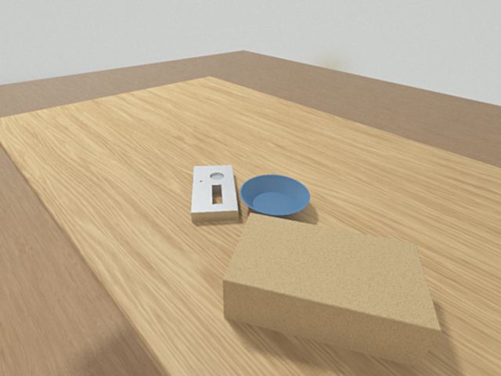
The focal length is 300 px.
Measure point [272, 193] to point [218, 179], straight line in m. 0.096
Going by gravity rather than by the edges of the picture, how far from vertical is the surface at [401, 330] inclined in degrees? 0
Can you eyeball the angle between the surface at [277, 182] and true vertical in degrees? 40
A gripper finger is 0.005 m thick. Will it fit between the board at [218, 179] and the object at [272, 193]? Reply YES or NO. YES
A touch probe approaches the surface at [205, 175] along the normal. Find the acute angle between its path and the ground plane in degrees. 89
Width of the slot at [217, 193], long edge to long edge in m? 0.016
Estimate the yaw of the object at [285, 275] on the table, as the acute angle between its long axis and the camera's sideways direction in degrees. 14
